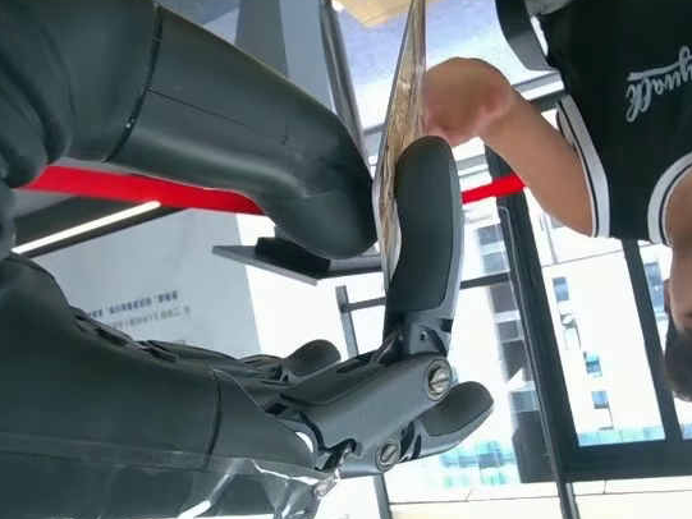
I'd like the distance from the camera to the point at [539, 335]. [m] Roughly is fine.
3.5 m
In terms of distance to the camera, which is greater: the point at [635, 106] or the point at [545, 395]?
the point at [545, 395]
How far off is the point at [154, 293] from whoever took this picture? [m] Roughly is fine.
3.7 m
